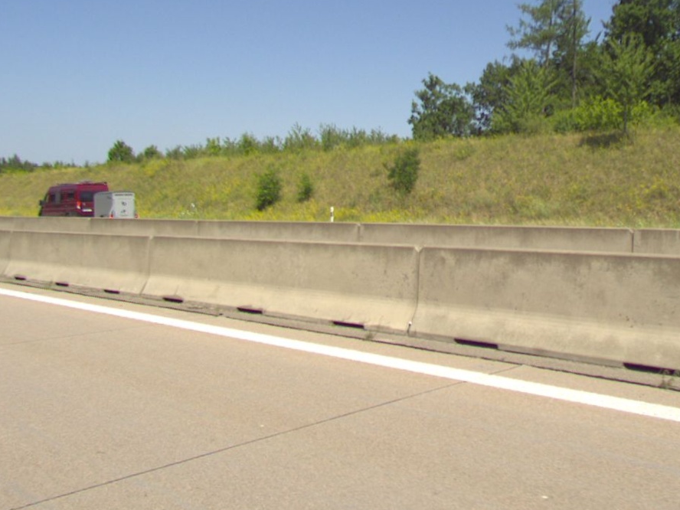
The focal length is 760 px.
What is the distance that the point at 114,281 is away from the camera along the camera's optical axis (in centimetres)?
1389

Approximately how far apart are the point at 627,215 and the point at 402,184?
51.0 feet

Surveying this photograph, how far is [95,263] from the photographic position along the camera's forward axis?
47.8ft

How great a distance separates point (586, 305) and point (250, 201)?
164 feet

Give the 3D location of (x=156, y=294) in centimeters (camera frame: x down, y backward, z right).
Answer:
(59, -1271, -286)

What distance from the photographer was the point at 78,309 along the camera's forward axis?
39.9 ft

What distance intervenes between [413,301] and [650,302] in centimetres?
289

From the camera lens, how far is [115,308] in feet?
39.7

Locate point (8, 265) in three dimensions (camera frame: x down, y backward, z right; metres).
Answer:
(0.17, -17.61, -7.06)

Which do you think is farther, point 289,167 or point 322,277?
point 289,167

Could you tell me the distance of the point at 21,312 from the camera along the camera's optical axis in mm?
12072

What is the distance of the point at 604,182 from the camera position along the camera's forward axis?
118ft

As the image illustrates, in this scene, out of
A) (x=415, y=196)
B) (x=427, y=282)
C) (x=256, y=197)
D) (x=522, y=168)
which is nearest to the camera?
(x=427, y=282)

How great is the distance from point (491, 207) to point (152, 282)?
28093 mm

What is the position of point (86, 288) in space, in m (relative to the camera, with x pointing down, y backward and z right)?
(0.55, -14.48, -4.48)

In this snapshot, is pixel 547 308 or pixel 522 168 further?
pixel 522 168

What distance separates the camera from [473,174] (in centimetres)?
4320

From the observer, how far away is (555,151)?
41223 millimetres

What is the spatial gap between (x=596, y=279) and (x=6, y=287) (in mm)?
12917

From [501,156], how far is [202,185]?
29.6 metres

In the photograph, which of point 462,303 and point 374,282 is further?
point 374,282

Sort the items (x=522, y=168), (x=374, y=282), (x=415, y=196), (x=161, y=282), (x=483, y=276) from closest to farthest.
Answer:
(x=483, y=276) → (x=374, y=282) → (x=161, y=282) → (x=522, y=168) → (x=415, y=196)

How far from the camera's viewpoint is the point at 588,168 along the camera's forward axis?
37615mm
